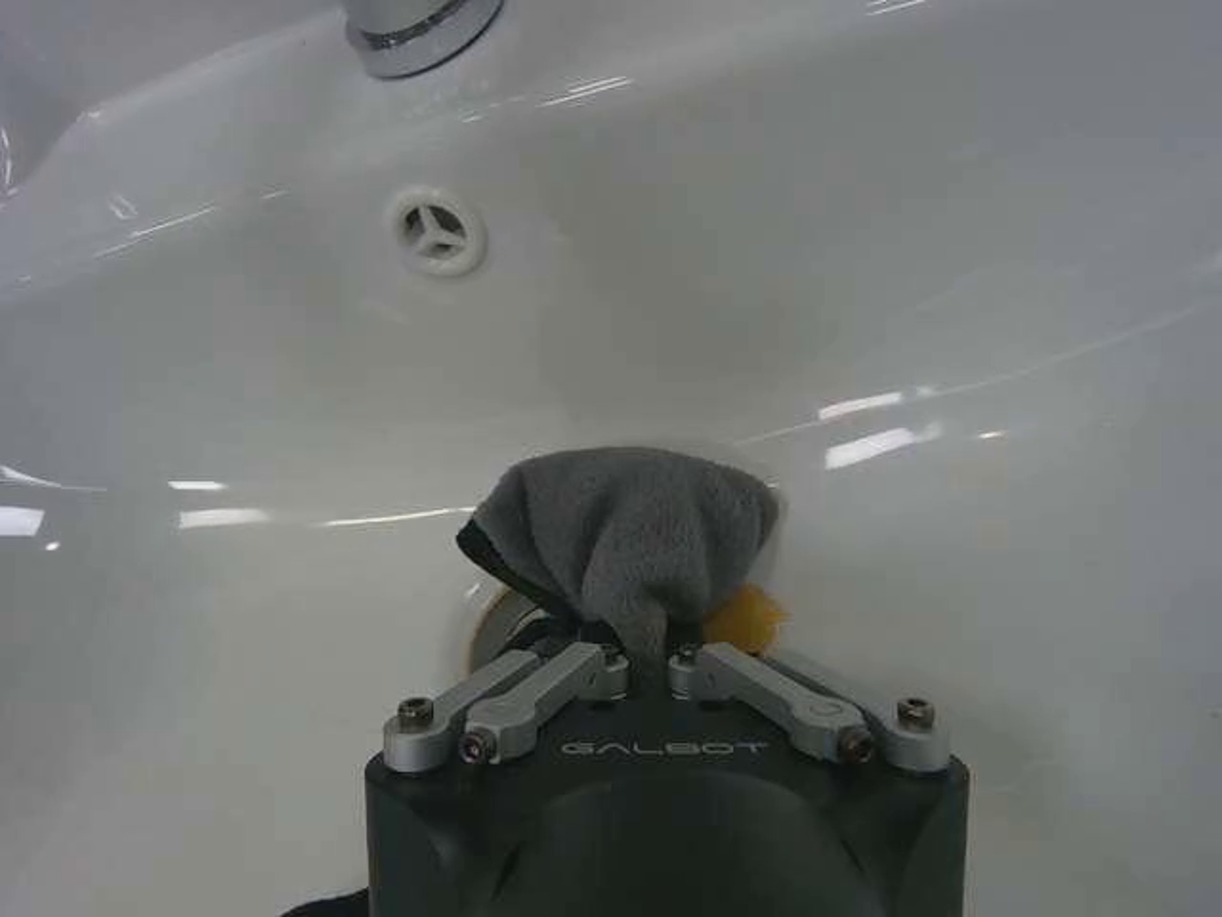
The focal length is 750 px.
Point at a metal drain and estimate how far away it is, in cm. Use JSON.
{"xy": [440, 230], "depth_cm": 21.7}
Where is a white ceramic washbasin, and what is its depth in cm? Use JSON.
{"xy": [881, 253], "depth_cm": 19.6}
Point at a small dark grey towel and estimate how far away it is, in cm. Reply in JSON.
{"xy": [634, 539], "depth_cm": 18.2}
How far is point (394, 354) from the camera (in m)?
0.25
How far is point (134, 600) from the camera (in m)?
0.31
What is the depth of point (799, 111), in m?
0.18
